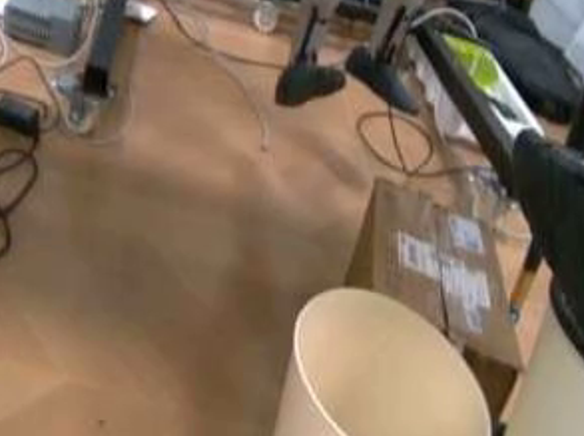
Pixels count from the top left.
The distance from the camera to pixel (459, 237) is 3.7 ft.
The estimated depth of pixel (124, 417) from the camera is 3.0 ft.
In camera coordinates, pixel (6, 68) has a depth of 4.7 ft.
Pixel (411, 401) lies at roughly 2.9 ft from the camera.
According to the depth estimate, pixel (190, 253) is 4.0 ft from the camera.
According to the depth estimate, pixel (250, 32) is 6.6 ft from the camera.
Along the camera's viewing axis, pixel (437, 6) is 6.8 ft out.
